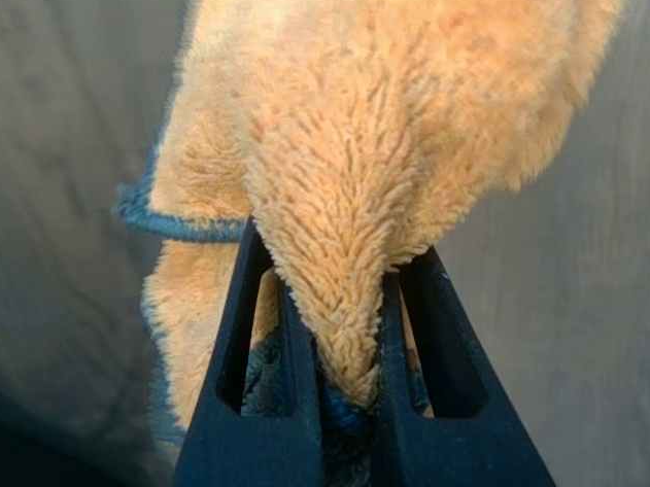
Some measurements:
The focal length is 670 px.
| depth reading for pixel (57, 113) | 41.8cm |
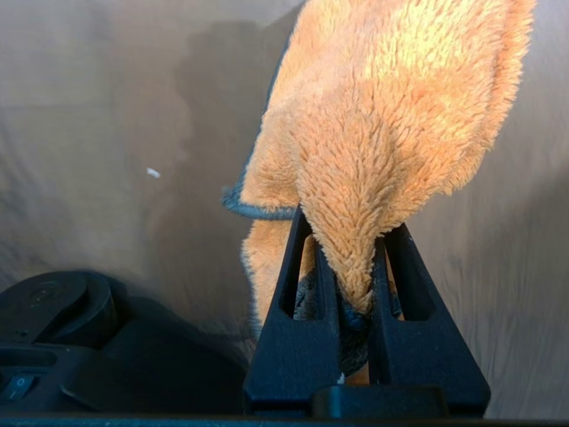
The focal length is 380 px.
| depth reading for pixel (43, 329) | 40.7cm |
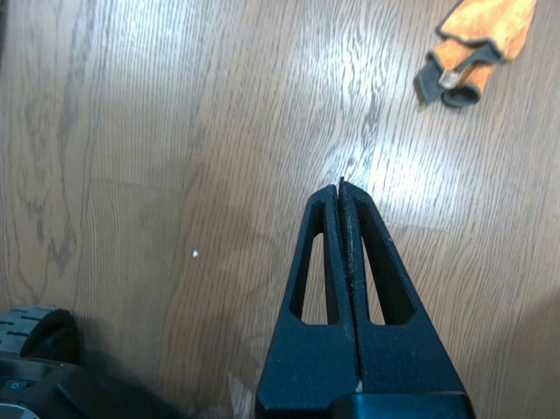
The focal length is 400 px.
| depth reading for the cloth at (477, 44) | 49.7cm |
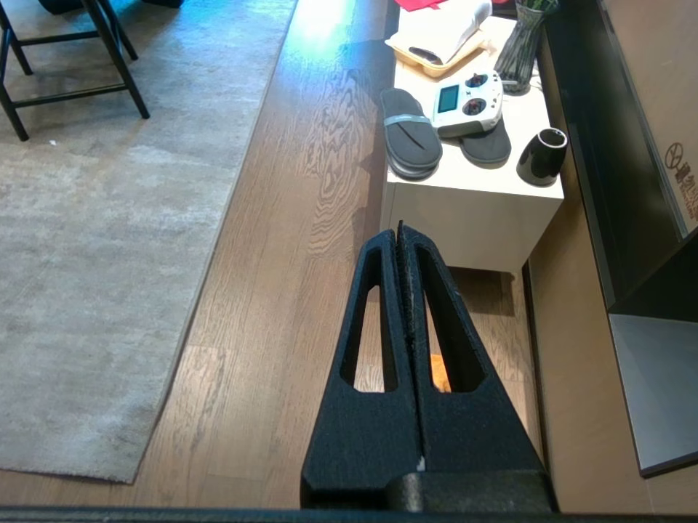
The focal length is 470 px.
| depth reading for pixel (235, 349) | 119.4cm |
